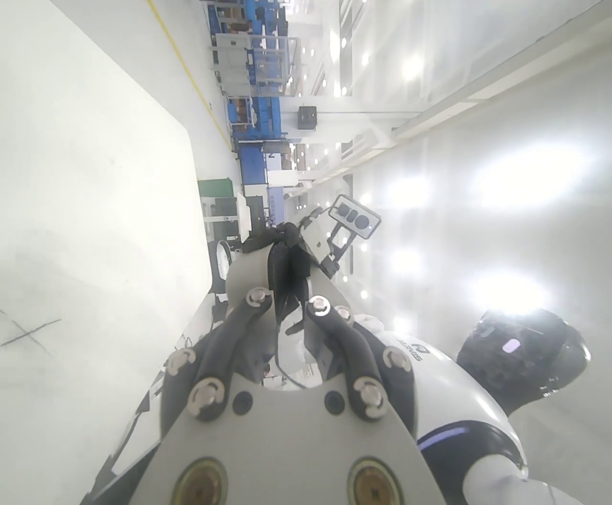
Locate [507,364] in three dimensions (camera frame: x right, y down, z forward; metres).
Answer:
(0.455, 0.243, 0.456)

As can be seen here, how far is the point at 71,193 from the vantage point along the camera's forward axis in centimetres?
28.6

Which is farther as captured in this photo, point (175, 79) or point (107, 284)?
point (175, 79)

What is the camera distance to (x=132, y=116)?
432mm

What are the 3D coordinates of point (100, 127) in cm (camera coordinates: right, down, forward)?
(-31.3, -19.8, 34.5)

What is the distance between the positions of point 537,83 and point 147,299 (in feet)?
17.551

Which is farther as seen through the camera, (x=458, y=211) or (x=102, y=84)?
(x=458, y=211)

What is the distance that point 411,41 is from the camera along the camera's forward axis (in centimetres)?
427.1

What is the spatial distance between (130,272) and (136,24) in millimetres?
2380

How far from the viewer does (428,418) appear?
35.4 centimetres

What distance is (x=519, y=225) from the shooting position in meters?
3.306

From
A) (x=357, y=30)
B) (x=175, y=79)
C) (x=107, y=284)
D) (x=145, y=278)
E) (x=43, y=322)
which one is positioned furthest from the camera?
(x=357, y=30)

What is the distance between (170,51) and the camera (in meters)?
2.259

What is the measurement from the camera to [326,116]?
17.413ft

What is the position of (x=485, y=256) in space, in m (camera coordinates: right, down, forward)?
(3.312, 0.091, 3.698)

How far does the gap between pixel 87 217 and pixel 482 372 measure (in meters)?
0.803

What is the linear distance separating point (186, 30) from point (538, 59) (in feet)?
15.553

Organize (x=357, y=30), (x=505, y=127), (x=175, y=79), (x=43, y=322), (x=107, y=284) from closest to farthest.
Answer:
(x=43, y=322), (x=107, y=284), (x=175, y=79), (x=505, y=127), (x=357, y=30)

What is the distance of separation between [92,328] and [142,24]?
2606 millimetres

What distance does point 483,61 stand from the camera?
355.1cm

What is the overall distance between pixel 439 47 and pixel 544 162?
9.534 ft

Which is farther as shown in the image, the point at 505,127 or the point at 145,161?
the point at 505,127

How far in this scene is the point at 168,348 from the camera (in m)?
0.495
